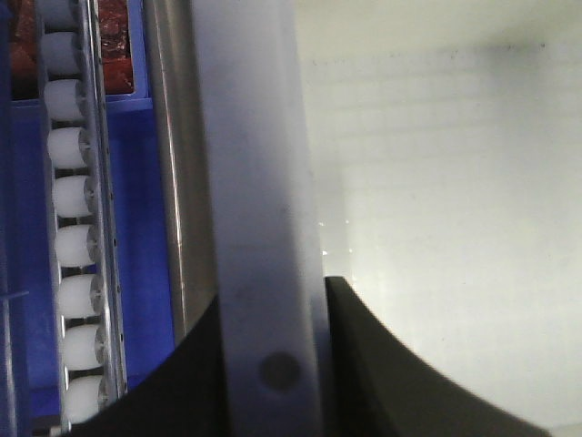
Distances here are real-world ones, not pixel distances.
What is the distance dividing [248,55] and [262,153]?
0.062 feet

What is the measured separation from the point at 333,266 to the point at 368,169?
82 mm

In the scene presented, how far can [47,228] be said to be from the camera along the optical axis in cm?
29.8

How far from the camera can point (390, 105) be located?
0.958 feet

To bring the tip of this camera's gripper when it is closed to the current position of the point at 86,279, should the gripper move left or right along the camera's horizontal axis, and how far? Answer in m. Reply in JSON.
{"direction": "left", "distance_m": 0.125}

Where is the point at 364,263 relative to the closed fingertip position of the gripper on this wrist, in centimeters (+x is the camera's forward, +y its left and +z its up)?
(15.8, -5.2, -0.8)

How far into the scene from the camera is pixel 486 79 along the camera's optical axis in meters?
0.301

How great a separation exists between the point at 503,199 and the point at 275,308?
26.0cm

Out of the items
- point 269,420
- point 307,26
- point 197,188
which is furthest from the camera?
point 307,26

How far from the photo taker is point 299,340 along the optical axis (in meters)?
0.081

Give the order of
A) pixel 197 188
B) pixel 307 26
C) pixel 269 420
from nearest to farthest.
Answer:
pixel 269 420 → pixel 197 188 → pixel 307 26

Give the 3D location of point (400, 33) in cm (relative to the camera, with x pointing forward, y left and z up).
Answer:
(29.7, -8.0, 11.1)

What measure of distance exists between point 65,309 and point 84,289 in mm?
16

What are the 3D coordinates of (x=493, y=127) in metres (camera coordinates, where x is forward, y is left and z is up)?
(0.300, -0.142, 0.049)

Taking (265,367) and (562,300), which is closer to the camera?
(265,367)

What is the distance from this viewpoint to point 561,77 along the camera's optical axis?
304 millimetres

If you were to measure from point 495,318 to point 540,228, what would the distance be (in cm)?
6.6

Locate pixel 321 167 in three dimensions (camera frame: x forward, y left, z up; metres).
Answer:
(0.329, -0.031, 0.025)

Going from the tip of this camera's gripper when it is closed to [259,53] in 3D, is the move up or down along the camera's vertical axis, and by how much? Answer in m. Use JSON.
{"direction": "up", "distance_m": 0.059}

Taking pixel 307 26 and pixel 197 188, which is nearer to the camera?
pixel 197 188

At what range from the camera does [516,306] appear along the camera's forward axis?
0.939 ft

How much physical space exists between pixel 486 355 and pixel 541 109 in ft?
0.543

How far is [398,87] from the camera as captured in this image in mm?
293

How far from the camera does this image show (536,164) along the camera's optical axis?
30.1cm

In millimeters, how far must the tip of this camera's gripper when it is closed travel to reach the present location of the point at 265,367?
40

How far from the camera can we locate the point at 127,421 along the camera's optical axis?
0.209 feet

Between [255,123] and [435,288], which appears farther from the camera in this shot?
[435,288]
